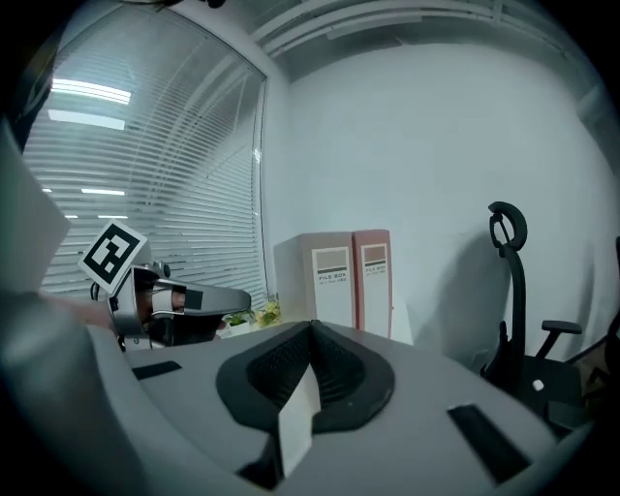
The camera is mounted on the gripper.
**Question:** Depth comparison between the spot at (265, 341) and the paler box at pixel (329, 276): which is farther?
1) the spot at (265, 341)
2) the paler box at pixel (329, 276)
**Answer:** 2)

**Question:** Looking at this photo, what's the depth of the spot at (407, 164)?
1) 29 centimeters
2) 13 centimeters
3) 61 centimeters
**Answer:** 3)

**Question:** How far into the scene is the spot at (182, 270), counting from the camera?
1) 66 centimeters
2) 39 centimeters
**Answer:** 2)

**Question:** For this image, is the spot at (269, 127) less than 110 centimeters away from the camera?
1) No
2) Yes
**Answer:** 2)

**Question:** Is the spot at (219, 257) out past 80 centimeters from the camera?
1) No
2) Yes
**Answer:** 1)

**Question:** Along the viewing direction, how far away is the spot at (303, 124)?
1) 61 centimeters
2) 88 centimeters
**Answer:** 2)

